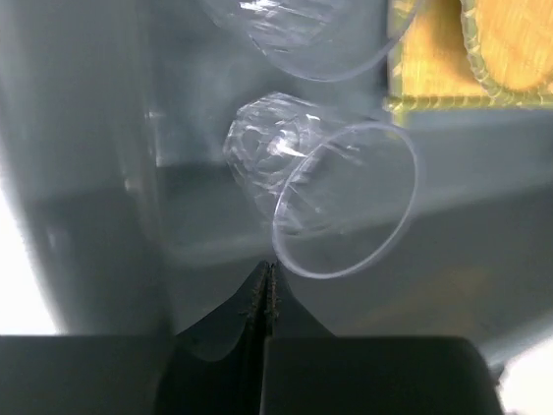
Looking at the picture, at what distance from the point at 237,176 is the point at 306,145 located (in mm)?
53

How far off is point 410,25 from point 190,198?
0.569ft

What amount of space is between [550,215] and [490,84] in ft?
0.65

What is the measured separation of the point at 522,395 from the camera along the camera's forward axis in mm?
842

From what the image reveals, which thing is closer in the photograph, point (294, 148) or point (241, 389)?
point (241, 389)

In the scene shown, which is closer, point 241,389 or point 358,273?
point 241,389

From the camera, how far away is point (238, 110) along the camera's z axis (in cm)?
23.2

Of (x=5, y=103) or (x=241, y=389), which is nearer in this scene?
(x=241, y=389)

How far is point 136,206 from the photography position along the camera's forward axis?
23.1 cm

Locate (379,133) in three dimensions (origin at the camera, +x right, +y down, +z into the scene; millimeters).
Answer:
(77, -55, 287)

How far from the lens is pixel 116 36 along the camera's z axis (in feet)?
0.62

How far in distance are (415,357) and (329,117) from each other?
243mm

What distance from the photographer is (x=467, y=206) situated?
36.7 centimetres

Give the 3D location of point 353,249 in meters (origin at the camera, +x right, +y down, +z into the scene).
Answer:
(0.059, 0.032, 0.297)

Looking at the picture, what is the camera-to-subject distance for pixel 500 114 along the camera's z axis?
0.34 meters

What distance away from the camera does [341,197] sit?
299mm

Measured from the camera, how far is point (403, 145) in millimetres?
305

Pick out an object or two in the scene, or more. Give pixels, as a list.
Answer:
- clear glass cup [337, 199]
